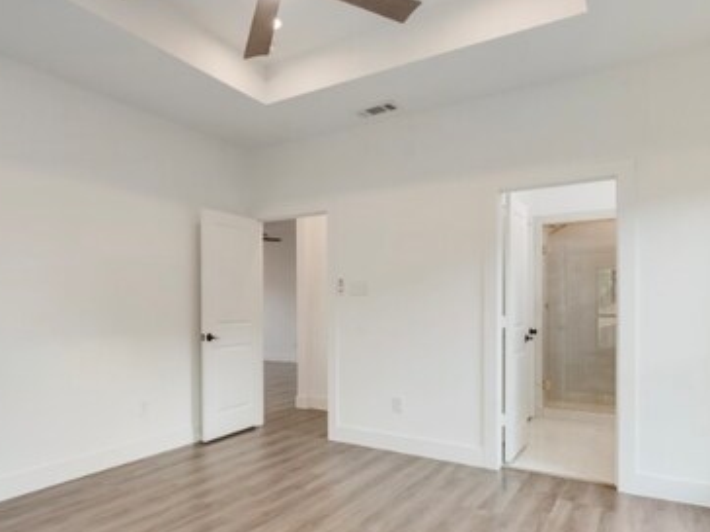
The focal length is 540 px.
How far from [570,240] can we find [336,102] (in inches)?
140

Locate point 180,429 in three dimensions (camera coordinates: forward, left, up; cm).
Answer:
(451, 154, -144)

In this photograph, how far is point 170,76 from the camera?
3.78m

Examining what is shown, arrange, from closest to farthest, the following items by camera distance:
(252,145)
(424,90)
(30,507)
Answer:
(30,507) → (424,90) → (252,145)

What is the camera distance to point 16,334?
130 inches

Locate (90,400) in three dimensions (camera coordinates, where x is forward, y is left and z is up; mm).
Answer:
(3748, 1972, -1000)

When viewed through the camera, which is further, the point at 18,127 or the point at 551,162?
the point at 551,162

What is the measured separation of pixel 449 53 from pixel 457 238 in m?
1.39

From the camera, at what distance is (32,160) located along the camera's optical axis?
11.4 feet

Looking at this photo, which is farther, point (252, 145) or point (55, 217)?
point (252, 145)

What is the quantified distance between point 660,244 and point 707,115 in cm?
81

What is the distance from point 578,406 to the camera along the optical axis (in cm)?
626

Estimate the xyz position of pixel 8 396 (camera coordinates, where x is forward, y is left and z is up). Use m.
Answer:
(3.22, 2.26, -0.85)

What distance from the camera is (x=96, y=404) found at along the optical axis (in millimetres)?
3791

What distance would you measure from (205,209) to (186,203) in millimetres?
192

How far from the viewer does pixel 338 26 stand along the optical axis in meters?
3.89

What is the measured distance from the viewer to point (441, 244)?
4.53 metres

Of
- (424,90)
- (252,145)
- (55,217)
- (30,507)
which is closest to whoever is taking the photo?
(30,507)

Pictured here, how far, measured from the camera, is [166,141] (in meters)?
4.58

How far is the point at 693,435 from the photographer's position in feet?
11.8

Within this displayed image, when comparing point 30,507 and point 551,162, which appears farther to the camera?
point 551,162

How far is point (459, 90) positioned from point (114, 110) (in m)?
2.62

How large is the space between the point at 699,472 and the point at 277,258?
29.2ft
